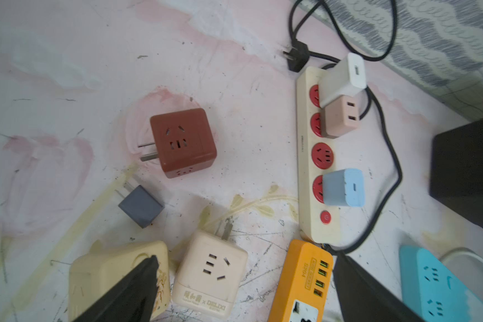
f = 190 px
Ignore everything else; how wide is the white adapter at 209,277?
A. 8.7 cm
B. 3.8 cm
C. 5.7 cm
C
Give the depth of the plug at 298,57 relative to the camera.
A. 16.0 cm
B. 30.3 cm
B
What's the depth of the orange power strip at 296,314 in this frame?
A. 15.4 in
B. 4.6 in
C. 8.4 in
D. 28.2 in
C
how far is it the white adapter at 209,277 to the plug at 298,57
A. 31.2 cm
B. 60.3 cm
A
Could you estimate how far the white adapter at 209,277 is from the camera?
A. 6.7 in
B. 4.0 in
A
